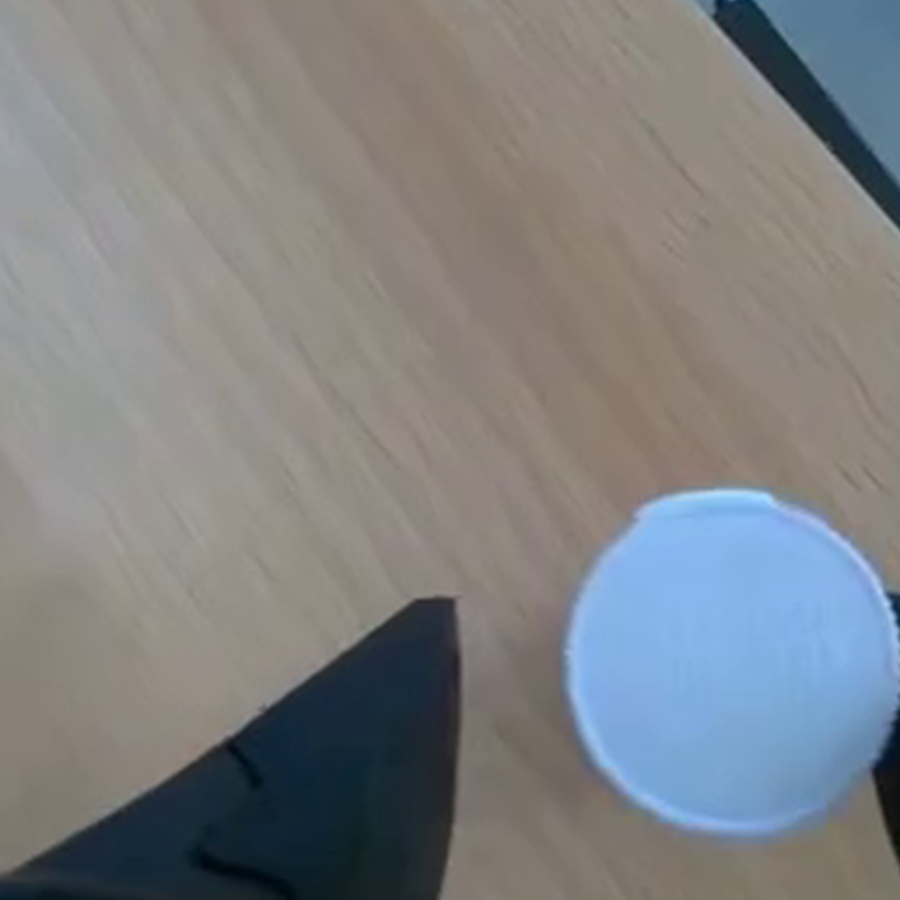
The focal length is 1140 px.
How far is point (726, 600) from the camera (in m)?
0.088
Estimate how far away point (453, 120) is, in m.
0.160
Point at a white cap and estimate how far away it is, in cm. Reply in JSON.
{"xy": [737, 656], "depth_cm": 8.7}
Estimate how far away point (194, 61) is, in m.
0.161
